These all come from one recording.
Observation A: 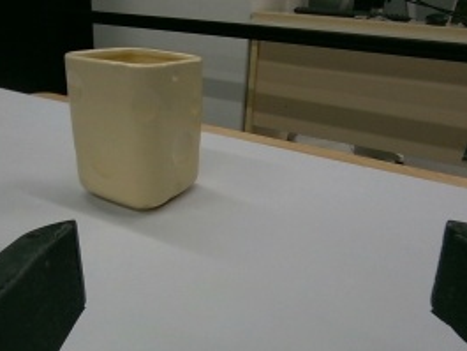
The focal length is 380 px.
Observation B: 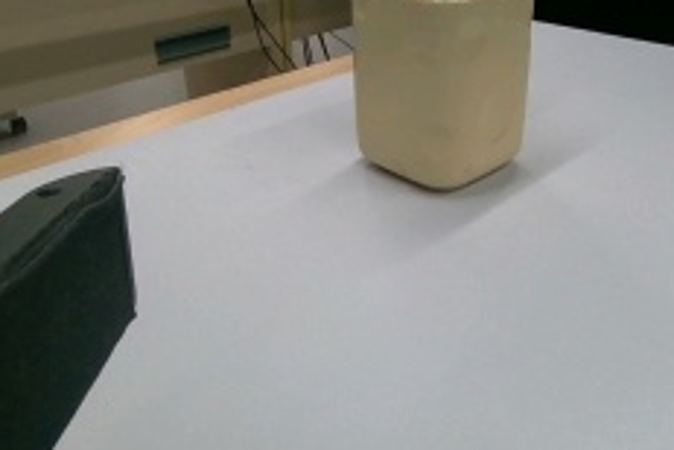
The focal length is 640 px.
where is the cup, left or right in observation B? right
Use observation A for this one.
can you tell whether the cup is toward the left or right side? left
